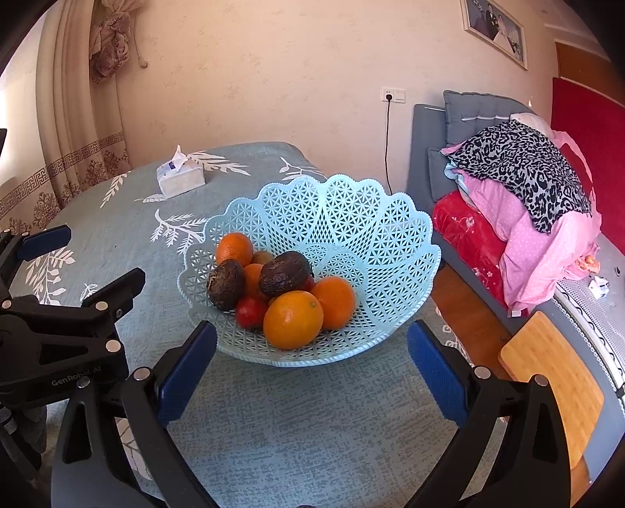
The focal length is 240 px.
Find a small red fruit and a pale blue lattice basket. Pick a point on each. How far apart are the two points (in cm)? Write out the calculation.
Small red fruit: at (250, 309), depth ≈ 17.1 cm
Pale blue lattice basket: at (363, 235), depth ≈ 24.7 cm
Gap across the image ≈ 11.7 cm
Depth gap = 24.7 − 17.1 = 7.6 cm
Total distance = √(gap across the image² + depth gap²) = √(11.7² + 7.6²) = 14.0 cm
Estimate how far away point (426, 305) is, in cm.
20.7
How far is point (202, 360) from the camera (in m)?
0.09
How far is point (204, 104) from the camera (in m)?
0.95
